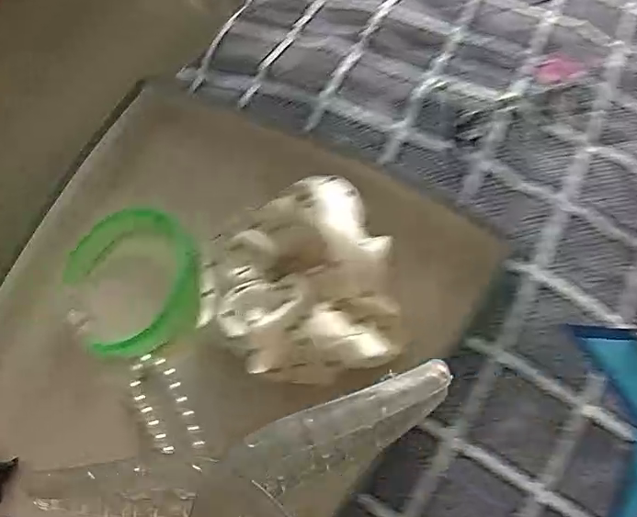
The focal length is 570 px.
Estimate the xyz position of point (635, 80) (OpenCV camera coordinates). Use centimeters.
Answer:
(16.9, -10.7, 26.2)

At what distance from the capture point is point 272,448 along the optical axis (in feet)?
0.417

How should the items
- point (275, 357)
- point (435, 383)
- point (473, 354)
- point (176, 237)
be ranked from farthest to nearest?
point (176, 237) > point (473, 354) > point (275, 357) > point (435, 383)

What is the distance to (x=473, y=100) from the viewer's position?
273 mm

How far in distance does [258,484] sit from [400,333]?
11.4 cm

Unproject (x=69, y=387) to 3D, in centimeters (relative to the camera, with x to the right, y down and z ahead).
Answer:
(-12.7, 6.2, 26.3)

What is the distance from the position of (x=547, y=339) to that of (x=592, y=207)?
0.068 meters

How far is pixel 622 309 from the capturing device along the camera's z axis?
220mm

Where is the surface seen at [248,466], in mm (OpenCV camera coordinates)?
(-16, 49, 125)

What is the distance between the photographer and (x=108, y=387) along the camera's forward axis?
256 mm

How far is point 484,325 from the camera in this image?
0.229 m

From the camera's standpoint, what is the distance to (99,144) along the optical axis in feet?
0.949

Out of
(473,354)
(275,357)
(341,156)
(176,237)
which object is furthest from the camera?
(176,237)

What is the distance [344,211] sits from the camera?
20.6 cm

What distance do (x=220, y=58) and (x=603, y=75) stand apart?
8.41 inches

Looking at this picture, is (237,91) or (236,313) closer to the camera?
(236,313)

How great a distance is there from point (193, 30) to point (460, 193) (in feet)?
1.253

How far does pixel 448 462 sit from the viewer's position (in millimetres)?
210

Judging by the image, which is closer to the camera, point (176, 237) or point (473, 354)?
point (473, 354)

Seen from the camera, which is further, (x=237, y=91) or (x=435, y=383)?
(x=237, y=91)

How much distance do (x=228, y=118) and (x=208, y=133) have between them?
1.8 centimetres

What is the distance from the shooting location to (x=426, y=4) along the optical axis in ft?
1.010

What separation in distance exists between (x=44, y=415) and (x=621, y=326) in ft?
0.923
